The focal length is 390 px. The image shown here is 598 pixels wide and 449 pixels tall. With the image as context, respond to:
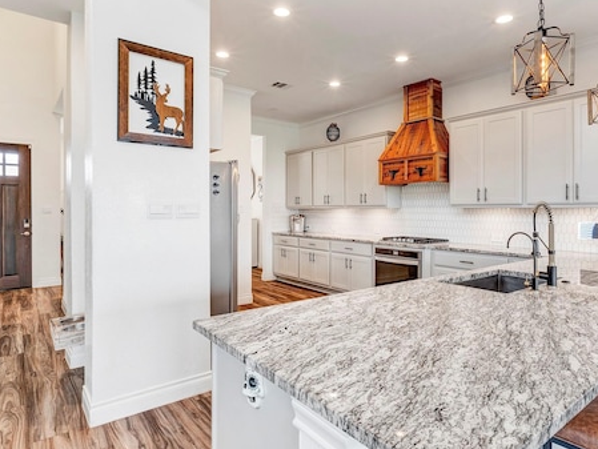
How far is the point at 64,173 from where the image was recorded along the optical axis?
414 centimetres

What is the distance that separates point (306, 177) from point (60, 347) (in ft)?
13.8

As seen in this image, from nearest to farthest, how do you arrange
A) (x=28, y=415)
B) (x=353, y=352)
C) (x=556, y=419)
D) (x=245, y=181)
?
(x=556, y=419)
(x=353, y=352)
(x=28, y=415)
(x=245, y=181)

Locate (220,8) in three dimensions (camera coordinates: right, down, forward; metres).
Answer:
(-0.61, -1.68, 3.00)

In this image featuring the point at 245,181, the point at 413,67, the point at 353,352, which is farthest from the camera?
the point at 245,181

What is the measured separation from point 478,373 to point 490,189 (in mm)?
3496

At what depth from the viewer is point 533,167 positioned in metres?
3.65

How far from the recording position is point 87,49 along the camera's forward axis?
2.33 m

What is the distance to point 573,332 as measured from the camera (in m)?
1.27

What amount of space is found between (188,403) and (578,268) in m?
2.73

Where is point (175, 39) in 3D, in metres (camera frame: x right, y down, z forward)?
(-0.80, -1.20, 2.52)

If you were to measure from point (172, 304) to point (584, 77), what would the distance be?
13.3ft

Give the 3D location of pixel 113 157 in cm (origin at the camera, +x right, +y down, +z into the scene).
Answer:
(-109, -40, 234)

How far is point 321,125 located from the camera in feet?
21.3

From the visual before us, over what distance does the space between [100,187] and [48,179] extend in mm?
4706

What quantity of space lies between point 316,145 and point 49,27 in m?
4.47

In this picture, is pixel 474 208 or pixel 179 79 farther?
pixel 474 208

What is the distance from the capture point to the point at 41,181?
6091 mm

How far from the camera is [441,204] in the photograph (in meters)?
4.82

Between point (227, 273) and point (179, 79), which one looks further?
point (227, 273)

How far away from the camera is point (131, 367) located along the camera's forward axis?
2474 millimetres

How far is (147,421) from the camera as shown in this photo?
7.90ft

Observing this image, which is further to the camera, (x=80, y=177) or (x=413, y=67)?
(x=413, y=67)
